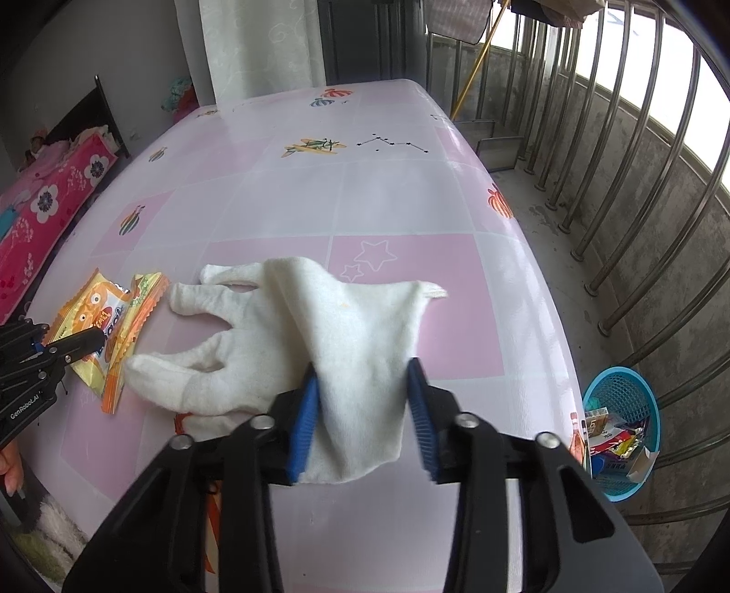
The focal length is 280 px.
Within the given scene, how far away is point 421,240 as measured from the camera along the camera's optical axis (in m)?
0.179

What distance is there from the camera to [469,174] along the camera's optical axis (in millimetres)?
228

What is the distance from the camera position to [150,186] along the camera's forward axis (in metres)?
0.278

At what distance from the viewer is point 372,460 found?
10.2cm

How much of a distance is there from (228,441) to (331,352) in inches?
2.40

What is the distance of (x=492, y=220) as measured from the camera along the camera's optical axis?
0.191 meters

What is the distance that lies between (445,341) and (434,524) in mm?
89

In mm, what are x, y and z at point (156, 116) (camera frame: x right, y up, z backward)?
(-1426, 1288, -1217)

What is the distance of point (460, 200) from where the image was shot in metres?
0.203

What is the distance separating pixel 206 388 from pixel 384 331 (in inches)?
3.54

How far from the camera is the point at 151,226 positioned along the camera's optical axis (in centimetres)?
22.1

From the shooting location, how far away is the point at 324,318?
12.6cm

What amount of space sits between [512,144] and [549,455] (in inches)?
57.71

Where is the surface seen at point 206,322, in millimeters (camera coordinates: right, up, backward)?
(-94, -12, -151)

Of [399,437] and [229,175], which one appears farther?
[229,175]

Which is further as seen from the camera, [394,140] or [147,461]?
[394,140]

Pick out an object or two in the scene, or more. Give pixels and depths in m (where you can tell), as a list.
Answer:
- glove (320, 319): 0.125 m
- packet (105, 319)
- blue mesh basket (625, 434)

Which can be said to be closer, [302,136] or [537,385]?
[537,385]
